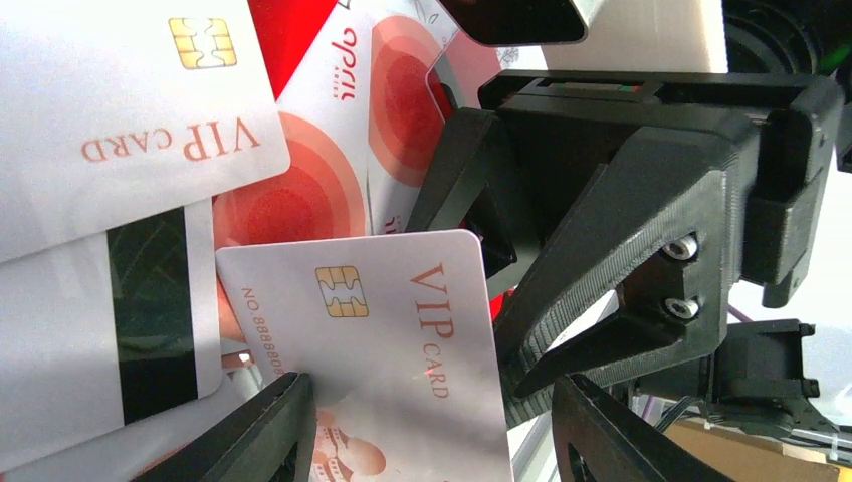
If x runs from the photo's left edge rightward, is the white VIP card located at (x=111, y=355)'s x minus the white credit card located at (x=362, y=308)'s x negative?
yes
A tight bounding box around the white credit card located at (x=362, y=308) must grow to also include the white VIP card located at (x=111, y=355). Which side edge has to be pushed outward, the left or right one?
left
